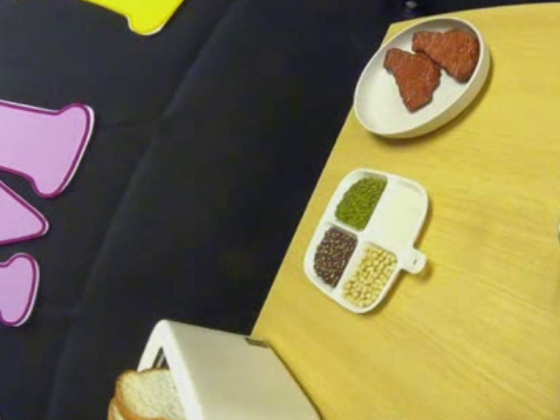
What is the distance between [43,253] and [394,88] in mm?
538

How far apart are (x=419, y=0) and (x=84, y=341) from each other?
951mm

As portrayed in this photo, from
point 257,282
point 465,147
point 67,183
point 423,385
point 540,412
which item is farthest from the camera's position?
point 257,282

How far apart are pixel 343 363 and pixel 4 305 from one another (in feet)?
1.590

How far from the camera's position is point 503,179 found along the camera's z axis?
0.365 metres

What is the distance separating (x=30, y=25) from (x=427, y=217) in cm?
62.1

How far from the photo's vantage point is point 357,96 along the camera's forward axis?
0.565 metres

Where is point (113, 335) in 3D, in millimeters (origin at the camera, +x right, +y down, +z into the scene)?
(-256, 208, 612)

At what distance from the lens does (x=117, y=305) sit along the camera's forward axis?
61.6 cm

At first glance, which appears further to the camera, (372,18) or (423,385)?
(372,18)

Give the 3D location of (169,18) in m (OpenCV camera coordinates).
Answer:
(-0.164, -0.357, 0.625)

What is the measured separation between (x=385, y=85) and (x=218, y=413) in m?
0.483

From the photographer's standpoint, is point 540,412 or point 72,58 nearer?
point 540,412

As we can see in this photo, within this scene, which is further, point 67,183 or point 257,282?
point 257,282

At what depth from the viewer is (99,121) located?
1.945ft

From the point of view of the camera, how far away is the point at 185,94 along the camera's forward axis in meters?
0.645

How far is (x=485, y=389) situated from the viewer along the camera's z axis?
28.7 centimetres

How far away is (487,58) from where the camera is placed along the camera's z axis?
16.23 inches

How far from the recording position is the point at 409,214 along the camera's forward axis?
1.418 feet

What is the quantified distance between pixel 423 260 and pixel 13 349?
581 mm

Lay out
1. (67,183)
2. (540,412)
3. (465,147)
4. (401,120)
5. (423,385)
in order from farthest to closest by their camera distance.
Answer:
(67,183) > (401,120) > (465,147) > (423,385) > (540,412)

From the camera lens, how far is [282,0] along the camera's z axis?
705 mm

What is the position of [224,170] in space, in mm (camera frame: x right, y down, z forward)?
(-84, -71, 681)
